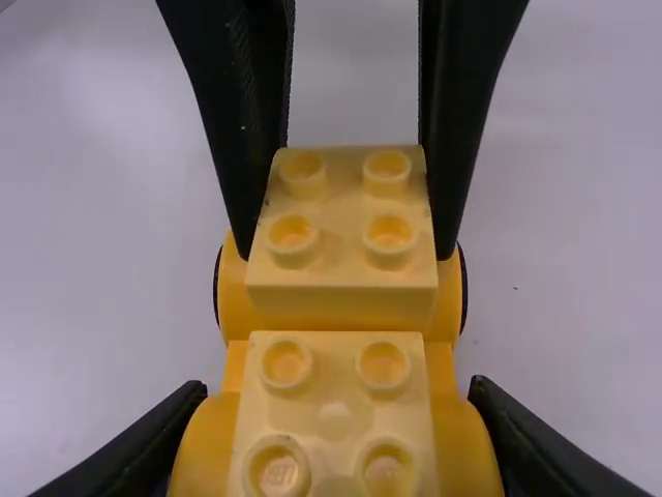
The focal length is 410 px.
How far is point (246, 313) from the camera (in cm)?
9.0
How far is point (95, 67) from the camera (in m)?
0.211
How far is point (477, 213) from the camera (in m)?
0.138
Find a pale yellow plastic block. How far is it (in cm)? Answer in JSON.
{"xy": [334, 419], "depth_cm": 6.5}
